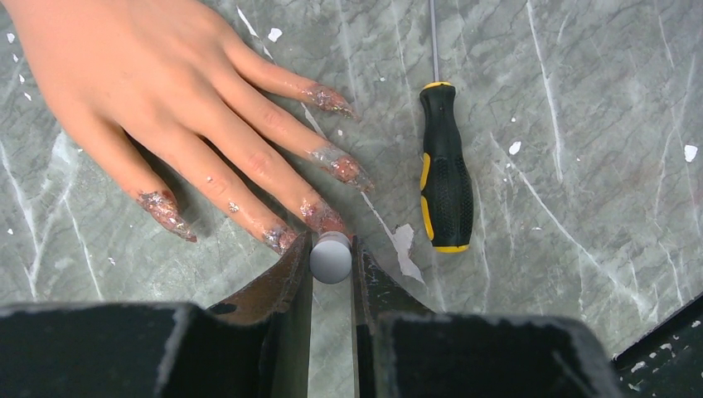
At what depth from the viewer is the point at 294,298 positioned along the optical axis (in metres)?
0.084

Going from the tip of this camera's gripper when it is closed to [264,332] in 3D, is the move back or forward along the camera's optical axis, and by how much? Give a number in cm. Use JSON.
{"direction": "back", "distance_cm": 9.5}

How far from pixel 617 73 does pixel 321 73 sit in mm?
168

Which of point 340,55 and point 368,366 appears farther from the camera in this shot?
point 340,55

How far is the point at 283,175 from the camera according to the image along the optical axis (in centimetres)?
16.6

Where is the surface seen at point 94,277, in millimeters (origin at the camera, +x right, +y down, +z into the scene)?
(-130, 39, 179)

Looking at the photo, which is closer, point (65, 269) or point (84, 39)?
point (84, 39)

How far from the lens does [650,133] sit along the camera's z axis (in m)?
0.204

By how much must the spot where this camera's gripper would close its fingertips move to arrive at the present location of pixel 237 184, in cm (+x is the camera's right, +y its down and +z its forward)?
(-4.5, -2.5, 1.3)

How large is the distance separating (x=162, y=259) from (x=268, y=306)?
0.132 m

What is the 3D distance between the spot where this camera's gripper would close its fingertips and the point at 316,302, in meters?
0.055

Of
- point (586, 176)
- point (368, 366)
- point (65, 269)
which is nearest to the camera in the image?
point (368, 366)

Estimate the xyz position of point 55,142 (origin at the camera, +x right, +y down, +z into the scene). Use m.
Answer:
(-0.148, -0.029, 0.177)

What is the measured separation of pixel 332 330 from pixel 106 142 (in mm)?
141

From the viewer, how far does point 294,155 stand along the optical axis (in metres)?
0.186

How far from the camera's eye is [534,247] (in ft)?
0.653

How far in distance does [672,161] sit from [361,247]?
204 mm

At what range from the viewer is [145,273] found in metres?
0.181

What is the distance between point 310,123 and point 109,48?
0.091m

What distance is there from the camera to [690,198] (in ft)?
0.677

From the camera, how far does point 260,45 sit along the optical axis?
0.184m

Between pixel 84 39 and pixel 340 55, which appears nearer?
pixel 84 39

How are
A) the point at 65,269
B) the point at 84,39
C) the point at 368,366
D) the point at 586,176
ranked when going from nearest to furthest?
1. the point at 368,366
2. the point at 84,39
3. the point at 65,269
4. the point at 586,176

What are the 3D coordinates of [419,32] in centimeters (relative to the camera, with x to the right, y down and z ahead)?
(3.7, -9.0, 19.1)

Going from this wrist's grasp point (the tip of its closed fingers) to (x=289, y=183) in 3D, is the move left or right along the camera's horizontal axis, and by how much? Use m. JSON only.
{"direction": "left", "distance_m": 0.022}

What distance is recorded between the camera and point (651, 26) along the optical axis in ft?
0.664

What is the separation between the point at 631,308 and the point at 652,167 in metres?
0.082
